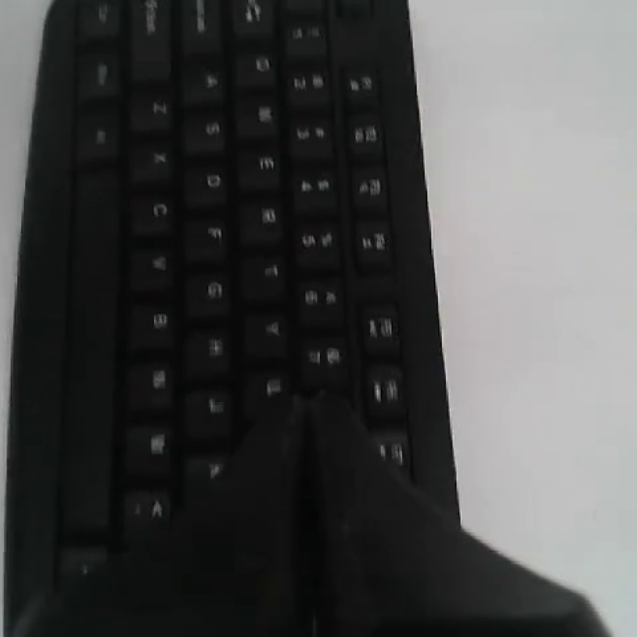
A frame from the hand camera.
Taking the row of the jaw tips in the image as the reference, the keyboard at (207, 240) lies above it.
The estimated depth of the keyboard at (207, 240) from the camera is 23 centimeters.
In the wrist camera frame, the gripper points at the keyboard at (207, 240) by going up.
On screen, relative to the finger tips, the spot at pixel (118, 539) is lower.
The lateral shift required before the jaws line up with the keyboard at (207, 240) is 3 centimeters to the left.
